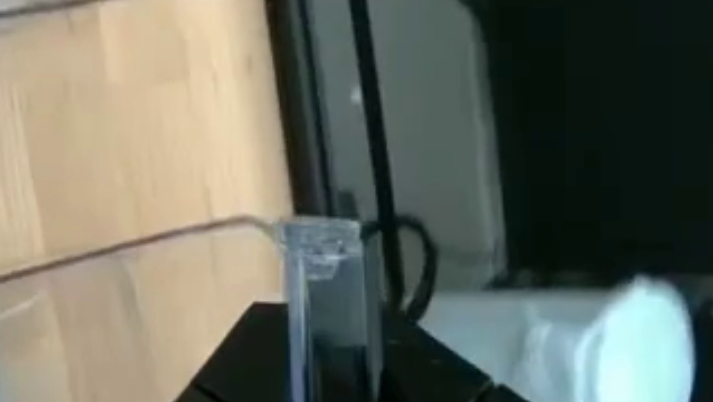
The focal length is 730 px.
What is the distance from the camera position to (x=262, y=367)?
0.08 meters

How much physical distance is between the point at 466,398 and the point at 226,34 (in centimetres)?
35.3

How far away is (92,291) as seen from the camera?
32.8cm

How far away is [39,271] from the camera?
1.007ft

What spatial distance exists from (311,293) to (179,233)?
0.30 m

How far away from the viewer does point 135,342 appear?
0.34m

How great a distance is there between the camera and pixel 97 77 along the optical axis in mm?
333

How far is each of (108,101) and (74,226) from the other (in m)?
0.06

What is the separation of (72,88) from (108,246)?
0.08 meters

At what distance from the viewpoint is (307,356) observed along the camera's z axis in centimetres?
8.2

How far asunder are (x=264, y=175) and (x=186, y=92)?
2.74 inches

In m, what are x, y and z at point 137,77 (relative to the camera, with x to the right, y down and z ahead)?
(-0.110, -0.062, 0.352)

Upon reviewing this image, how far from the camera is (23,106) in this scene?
304 millimetres

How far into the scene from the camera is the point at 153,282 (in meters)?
0.35

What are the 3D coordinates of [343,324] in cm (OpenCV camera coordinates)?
(-0.2, 1.4, 8.5)

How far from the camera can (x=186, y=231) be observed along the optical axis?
1.223ft

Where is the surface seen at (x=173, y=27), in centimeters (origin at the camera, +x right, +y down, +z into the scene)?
(-9.6, -9.0, 37.0)
